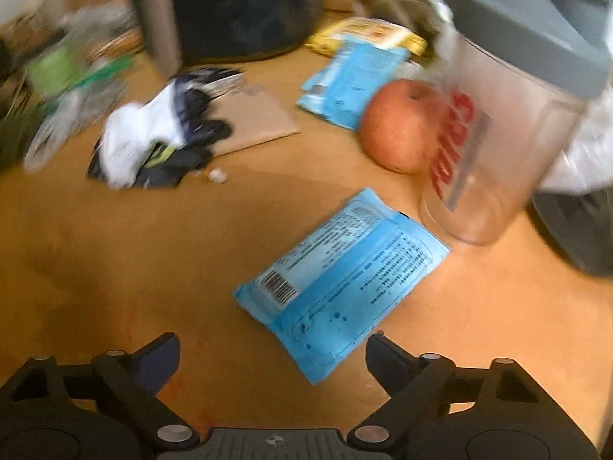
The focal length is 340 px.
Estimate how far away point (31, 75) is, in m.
0.351
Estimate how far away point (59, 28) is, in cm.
33.0
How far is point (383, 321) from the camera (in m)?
0.192
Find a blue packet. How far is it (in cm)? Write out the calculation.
Pixel: (341, 277)
Edge pixels: (306, 236), (383, 319)
Span in pixels = √((383 - 306)² + (319 - 236)²) = 113 px
True span ≈ 6.9 cm
Depth = focal length · true span / span in pixels = 340 · 6.9 / 113 = 20.8 cm
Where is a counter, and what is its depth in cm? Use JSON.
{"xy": [54, 259], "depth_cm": 24.7}
